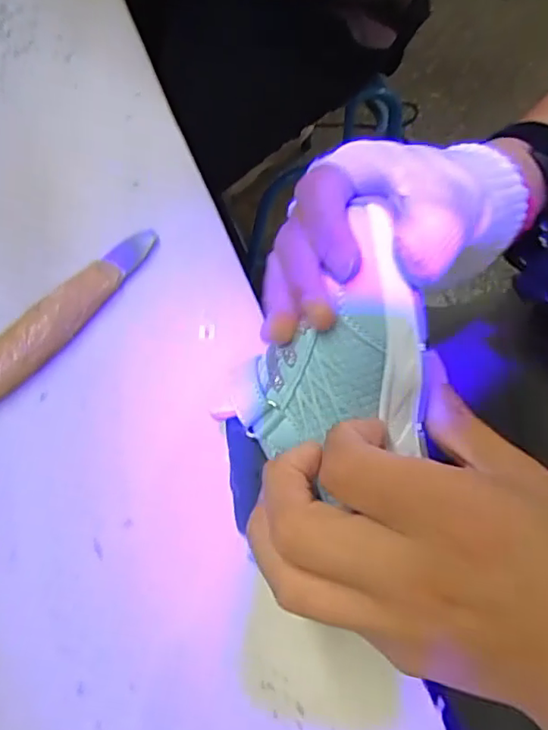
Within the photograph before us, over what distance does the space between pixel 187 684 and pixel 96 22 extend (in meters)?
0.515

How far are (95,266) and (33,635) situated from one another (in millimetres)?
206

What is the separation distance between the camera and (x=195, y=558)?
0.305 meters

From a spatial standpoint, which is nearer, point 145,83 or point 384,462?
point 384,462

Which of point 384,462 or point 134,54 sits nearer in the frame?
point 384,462

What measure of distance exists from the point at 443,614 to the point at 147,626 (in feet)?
0.503

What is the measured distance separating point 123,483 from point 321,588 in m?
0.140

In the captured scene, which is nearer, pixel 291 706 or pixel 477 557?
pixel 477 557

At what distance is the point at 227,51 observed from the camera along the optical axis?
66.8 cm

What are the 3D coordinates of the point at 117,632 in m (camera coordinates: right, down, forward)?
(-0.078, 0.130, 0.286)

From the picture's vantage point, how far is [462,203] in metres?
0.241

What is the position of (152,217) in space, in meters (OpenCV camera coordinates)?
(-0.087, -0.106, 0.377)

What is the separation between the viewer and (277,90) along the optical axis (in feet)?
2.328

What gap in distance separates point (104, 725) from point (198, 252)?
0.264 metres

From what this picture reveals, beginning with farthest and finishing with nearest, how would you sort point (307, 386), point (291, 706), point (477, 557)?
point (291, 706)
point (307, 386)
point (477, 557)

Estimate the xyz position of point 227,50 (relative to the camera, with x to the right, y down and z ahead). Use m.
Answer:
(-0.060, -0.409, 0.667)

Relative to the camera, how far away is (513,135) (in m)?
0.307

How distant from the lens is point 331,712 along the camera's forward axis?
0.283 metres

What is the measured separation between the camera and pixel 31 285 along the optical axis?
35.6 centimetres

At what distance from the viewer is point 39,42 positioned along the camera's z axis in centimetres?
44.5

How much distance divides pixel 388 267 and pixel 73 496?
20.9 centimetres

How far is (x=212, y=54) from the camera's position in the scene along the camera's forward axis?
66.9 cm

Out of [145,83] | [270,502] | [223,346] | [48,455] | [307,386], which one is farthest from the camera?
[145,83]
